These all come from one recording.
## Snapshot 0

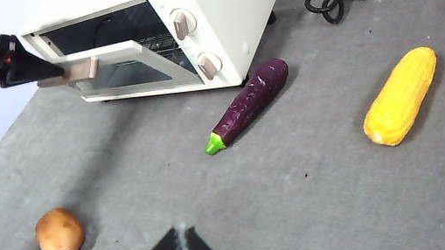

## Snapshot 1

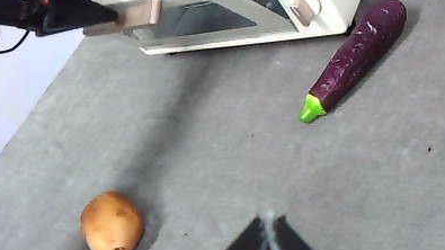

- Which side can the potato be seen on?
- Left.
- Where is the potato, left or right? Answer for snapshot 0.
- Left.
